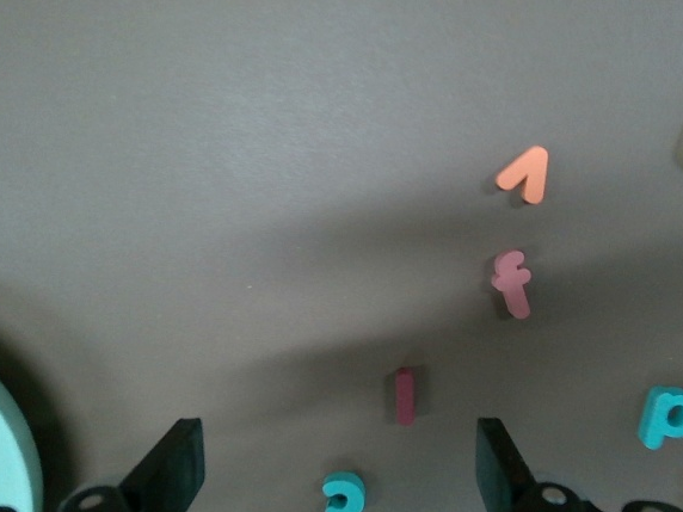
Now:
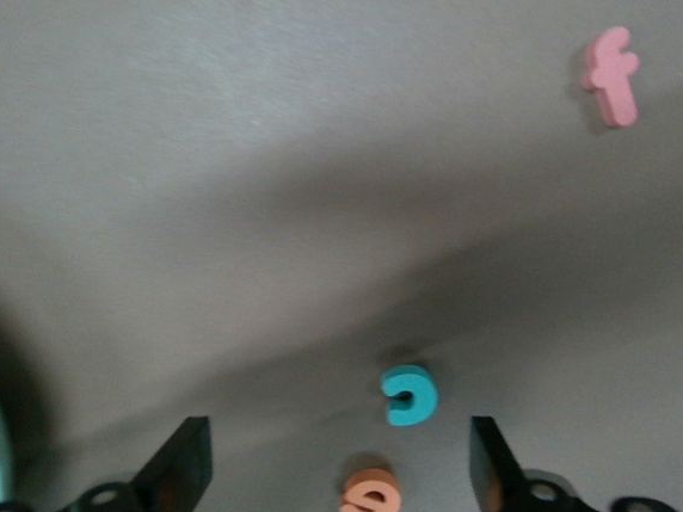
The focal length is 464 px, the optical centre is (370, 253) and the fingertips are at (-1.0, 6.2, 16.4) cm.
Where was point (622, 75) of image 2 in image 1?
[518, 284]
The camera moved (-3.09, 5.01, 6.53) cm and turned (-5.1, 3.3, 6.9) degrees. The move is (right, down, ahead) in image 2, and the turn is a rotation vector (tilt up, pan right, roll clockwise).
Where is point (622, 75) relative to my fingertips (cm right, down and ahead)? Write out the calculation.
In image 1: (518, 284)
Lens distortion: small
Without the rotation = (518, 284) rotated by (5.1, -3.3, -6.9) degrees = (489, 226)
Parallax in y = 226 − 75 = 151 px
Pixels from centre = 226 − 253 = -27 px
Depth = (focal length × move down − pixels from centre × move ahead) / parallax = (464 × 5.01 − (-27) × 6.53) / 151 = (2324.64 − (-176.31)) / 151 = 2500.95 / 151 = 16.6 cm
Right of the camera = (x − centre x) × depth / focal length = (622 − 370) × 16.6 / 464 = 9.0 cm
Down from the camera = (y − centre y) × depth / focal length = (75 − 253) × 16.6 / 464 = -6.4 cm
Offset = (right, down, depth) − fingertips = (9.0, -6.4, 16.6) − (-1.0, 6.2, 16.4) = (10.0, -12.6, 0.2) cm
Between the fingers? no
